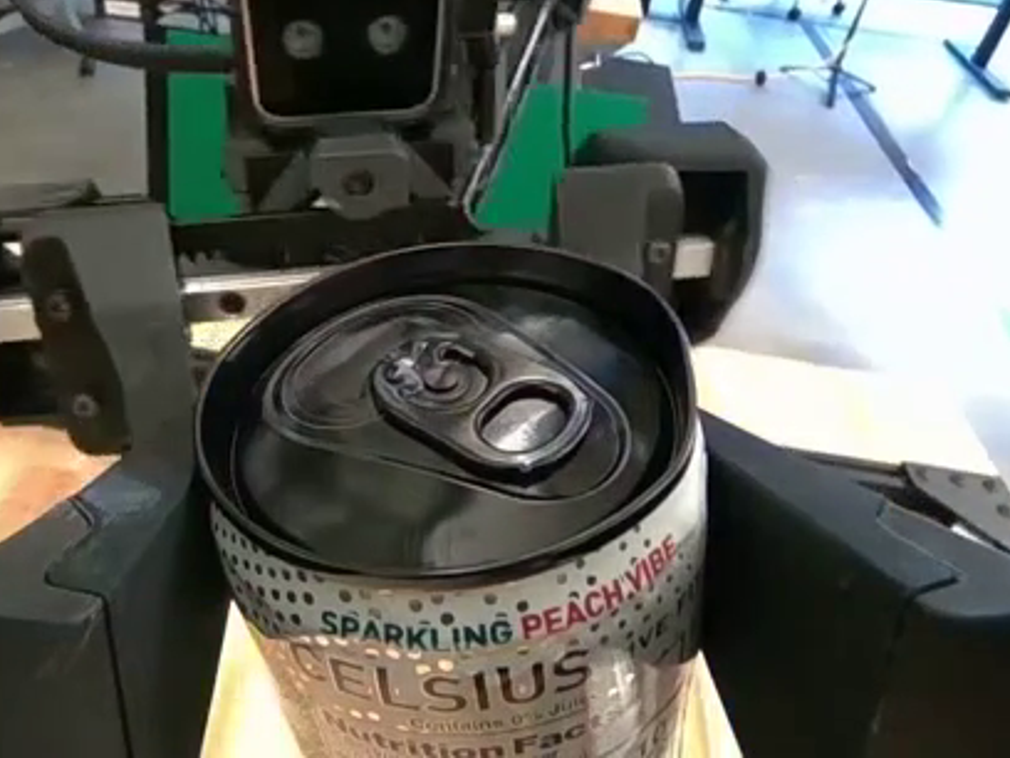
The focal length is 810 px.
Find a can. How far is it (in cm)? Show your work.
Location: (451, 424)
Edge pixels: (214, 500), (704, 500)
Size in pixels = 704 − 214 = 490 px
Real size ≈ 4.8 cm
Distance from the camera = focal length × real size / size in pixels = 810 × 4.8 / 490 = 7.9 cm
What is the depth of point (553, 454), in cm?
7.7
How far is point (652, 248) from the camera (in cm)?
16.8
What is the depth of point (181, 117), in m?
1.483
